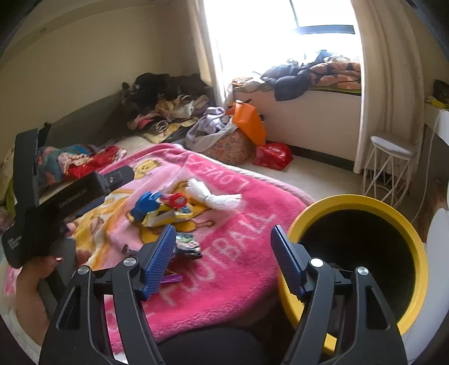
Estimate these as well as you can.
Tell me how wide the red bag seen at 272,156 is. Give it in cm. Roughly is fine. Format: JSON

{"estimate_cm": 35}

Please give distance of the laundry basket seen at 224,140 from the yellow-rimmed black bin seen at 362,253. Give it in cm. Roughly is fine. Format: JSON

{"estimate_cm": 135}

Give me the depth of the laundry basket seen at 224,140. Give it in cm. Roughly is fine. Format: JSON

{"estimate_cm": 146}

ok so the orange bag seen at 249,123 and the yellow-rimmed black bin seen at 362,253, which one is further away from the camera in this shot
Format: JSON

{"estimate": "orange bag"}

